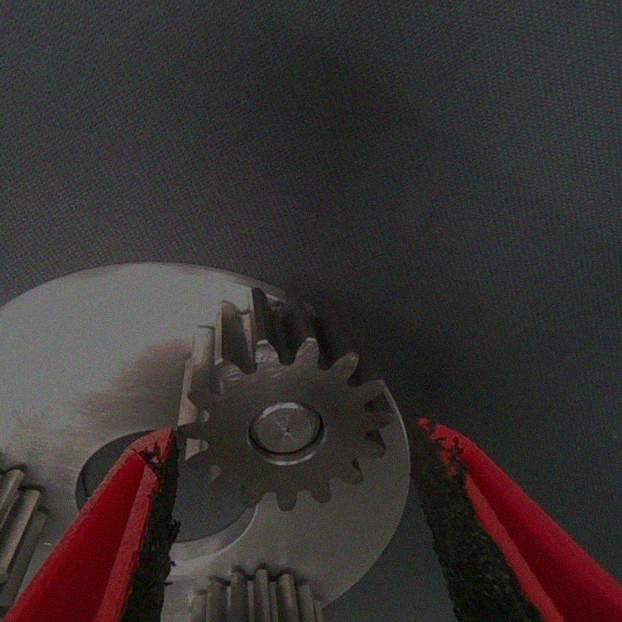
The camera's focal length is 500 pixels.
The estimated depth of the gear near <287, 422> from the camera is 9.5cm.
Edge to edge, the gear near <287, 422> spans 4.0cm.
